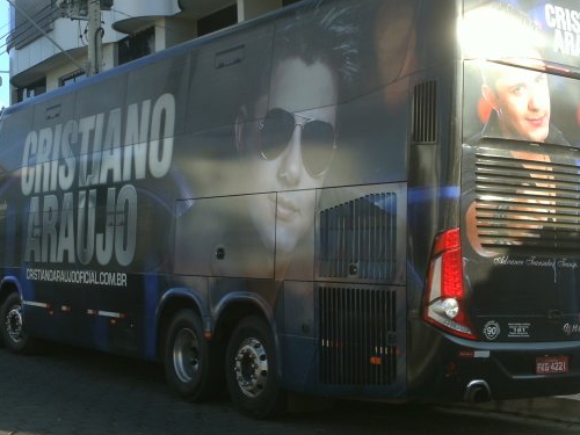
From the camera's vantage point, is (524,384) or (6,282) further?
(6,282)

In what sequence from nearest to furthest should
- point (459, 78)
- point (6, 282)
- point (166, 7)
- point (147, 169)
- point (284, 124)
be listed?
point (459, 78), point (284, 124), point (147, 169), point (6, 282), point (166, 7)

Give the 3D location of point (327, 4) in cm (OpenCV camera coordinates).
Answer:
(34, -192, 720)

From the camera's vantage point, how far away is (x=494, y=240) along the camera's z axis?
20.8 ft

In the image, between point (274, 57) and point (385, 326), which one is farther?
point (274, 57)

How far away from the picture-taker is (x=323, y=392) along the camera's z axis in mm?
6894

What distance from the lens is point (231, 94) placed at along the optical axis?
27.0 feet

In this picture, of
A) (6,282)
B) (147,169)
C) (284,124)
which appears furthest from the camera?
(6,282)

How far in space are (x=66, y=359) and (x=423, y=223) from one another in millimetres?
7945

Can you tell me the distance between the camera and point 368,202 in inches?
259

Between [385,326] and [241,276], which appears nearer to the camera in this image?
[385,326]

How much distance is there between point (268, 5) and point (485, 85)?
1317cm

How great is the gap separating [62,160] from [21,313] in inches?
105

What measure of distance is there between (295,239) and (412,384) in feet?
5.81

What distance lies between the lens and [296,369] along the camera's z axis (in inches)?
281

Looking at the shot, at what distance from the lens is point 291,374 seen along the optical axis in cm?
718

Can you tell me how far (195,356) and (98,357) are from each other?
4359 millimetres

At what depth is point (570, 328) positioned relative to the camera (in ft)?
22.1

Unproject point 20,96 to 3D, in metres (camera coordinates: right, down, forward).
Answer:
(-10.54, -4.71, 31.45)

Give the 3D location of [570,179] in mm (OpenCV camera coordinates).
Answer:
(2360, -323, 6773)

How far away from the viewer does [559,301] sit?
6.67m

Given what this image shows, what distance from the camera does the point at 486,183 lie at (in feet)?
20.6

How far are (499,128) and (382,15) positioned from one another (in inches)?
53.0
